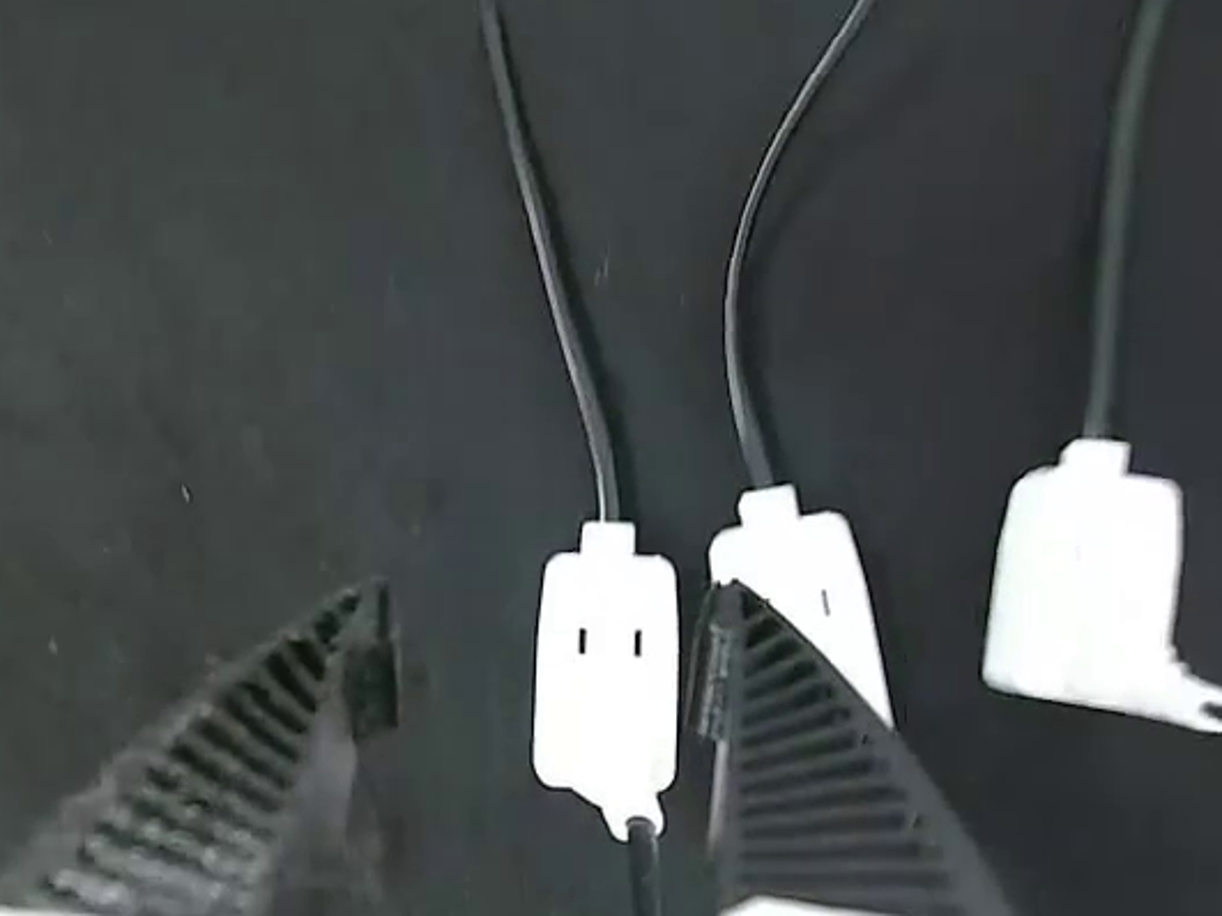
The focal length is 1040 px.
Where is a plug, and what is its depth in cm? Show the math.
Pixel: (1085, 592)
Opposite edges: (1104, 707), (1140, 475)
Span in pixels = √((1140 − 1104)² + (707 − 475)²) = 235 px
Actual span ≈ 4.8 cm
Distance = focal length × actual span ÷ span in pixels = 1040 × 4.8 ÷ 235 = 21.2 cm
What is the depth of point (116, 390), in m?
0.248
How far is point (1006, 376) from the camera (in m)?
0.241
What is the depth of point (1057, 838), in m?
0.227
